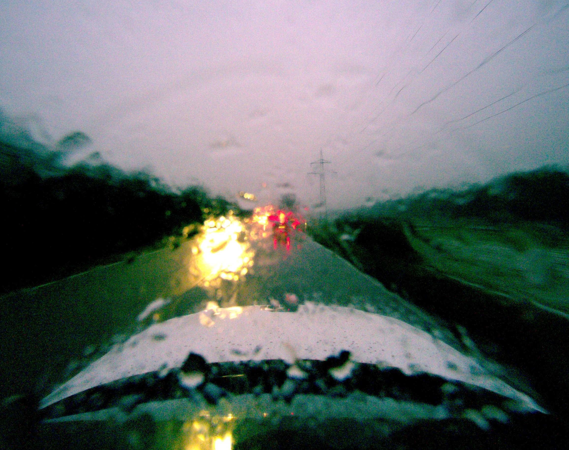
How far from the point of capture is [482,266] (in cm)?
2105

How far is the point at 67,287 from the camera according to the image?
532 cm

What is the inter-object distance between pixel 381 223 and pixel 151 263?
11.5 m

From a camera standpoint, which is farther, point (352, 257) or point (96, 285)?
point (352, 257)

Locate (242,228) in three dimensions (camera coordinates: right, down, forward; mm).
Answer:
(-2997, 239, 16919)

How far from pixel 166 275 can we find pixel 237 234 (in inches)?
419

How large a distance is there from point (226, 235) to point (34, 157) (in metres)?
10.3

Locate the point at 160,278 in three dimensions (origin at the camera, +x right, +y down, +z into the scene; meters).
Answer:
(-3.19, 1.35, 6.06)

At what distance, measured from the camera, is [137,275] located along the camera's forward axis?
631 centimetres

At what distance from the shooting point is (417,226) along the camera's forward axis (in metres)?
12.7

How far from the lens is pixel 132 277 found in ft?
20.1

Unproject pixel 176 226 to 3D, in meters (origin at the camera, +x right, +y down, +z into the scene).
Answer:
(-10.29, 0.11, 22.43)

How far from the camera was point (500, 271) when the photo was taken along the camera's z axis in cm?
1925

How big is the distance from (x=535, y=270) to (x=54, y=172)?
32469 millimetres

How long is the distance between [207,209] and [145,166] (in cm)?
1955

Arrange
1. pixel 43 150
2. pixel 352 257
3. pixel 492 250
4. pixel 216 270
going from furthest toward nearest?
pixel 492 250 → pixel 43 150 → pixel 352 257 → pixel 216 270

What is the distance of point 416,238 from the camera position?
492 inches

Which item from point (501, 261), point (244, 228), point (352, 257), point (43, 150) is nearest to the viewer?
point (352, 257)

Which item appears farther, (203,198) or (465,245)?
(465,245)

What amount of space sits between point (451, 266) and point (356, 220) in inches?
387

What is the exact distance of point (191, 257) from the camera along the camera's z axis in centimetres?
891

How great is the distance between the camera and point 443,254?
27043mm

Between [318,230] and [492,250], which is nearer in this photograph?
[318,230]
